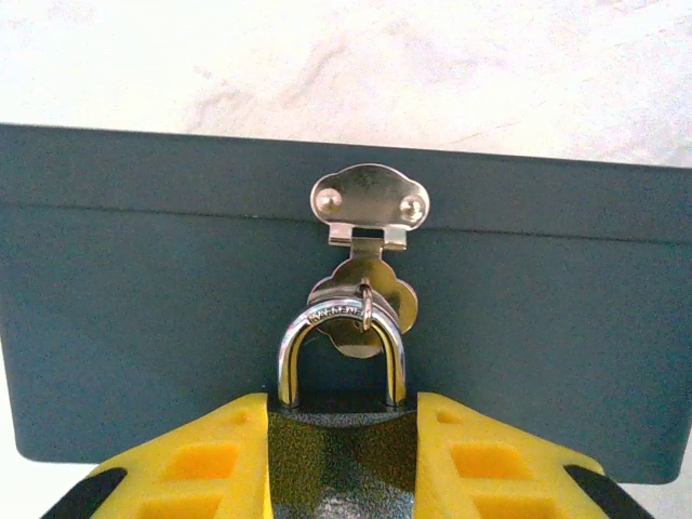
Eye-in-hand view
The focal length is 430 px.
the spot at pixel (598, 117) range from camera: 8.1in
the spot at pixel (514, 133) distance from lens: 8.2in
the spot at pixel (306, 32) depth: 7.9in
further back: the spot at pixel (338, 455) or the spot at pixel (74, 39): the spot at pixel (74, 39)
